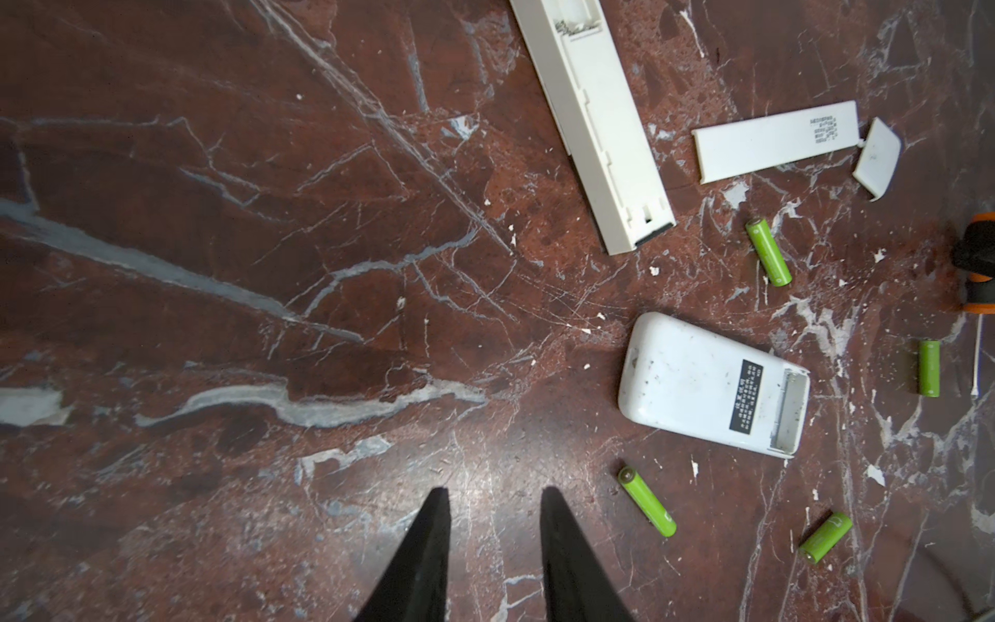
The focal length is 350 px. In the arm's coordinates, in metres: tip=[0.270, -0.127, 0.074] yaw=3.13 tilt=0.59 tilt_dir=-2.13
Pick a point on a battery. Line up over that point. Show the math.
Battery: at (758, 229)
Spot straight below the gripper: (443, 434)
Gap right in the image: about 0.191 m
Gap up in the image: about 0.099 m
Image right, in the arm's axes = (cos(yaw), sin(yaw)) = (cos(3.13), sin(3.13)) = (-1.000, 0.012)
Image up, in the arm's axes = (-sin(yaw), cos(yaw)) = (-0.012, -1.000)
Move = gap right * image right + gap up * image up = 0.191 * (-1.000, 0.012) + 0.099 * (-0.012, -1.000) = (-0.192, -0.097) m
Target = tip + move = (0.270, -0.127) + (-0.192, -0.097) = (0.078, -0.224) m
Distance to move = sqrt((-0.192)^2 + (-0.097)^2) = 0.215 m
Lined up already (within 0.02 m)? 0.215 >= 0.02, so no
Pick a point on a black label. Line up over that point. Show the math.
Black label: at (751, 372)
Spot straight below the gripper: (443, 434)
Gap right in the image: about 0.172 m
Gap up in the image: about 0.020 m
Image right, in the arm's axes = (cos(yaw), sin(yaw)) = (cos(3.13), sin(3.13)) = (-1.000, 0.012)
Image up, in the arm's axes = (-sin(yaw), cos(yaw)) = (-0.012, -1.000)
Move = gap right * image right + gap up * image up = 0.172 * (-1.000, 0.012) + 0.020 * (-0.012, -1.000) = (-0.172, -0.018) m
Target = tip + move = (0.270, -0.127) + (-0.172, -0.018) = (0.098, -0.145) m
Distance to move = sqrt((-0.172)^2 + (-0.018)^2) = 0.173 m
Lined up already (within 0.02 m)? 0.173 >= 0.02, so no
